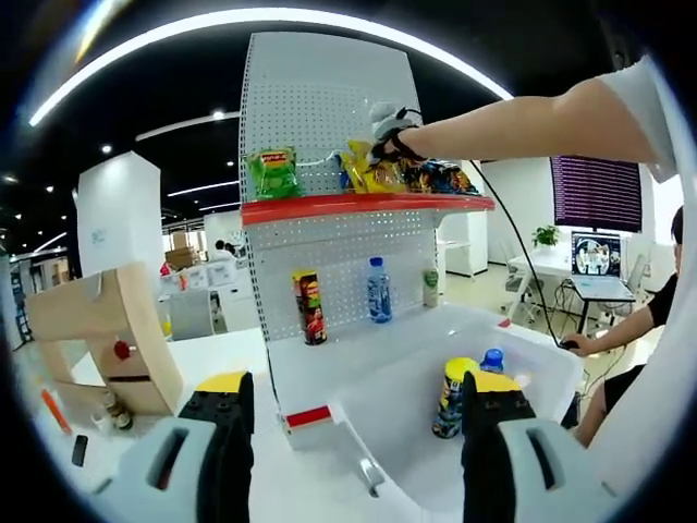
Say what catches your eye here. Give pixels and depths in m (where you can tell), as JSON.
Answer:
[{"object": "red shelf", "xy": [359, 205], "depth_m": 0.426}, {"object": "basket", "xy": [545, 365]}]

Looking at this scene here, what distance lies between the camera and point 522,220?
3.82 metres

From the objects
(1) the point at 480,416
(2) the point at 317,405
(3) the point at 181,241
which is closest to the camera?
(1) the point at 480,416

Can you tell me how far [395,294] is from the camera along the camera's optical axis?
0.85m

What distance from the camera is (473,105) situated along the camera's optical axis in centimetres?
257.4

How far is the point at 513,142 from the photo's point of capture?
22.6cm

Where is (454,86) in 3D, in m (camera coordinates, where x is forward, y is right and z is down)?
(2.192, 1.329, -2.413)

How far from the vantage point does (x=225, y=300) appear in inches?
89.73

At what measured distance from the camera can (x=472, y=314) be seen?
2.266 ft

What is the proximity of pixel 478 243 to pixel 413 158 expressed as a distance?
446.5 cm

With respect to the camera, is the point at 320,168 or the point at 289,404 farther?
the point at 320,168

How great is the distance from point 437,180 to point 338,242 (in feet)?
1.22

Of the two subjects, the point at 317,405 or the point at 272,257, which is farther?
the point at 272,257

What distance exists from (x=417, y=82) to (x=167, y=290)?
13.003 ft

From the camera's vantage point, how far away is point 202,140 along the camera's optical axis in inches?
100.63

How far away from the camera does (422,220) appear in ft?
2.83

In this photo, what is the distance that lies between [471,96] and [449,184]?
3.17 meters

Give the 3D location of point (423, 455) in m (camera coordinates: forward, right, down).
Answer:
(0.356, 0.145, 0.416)
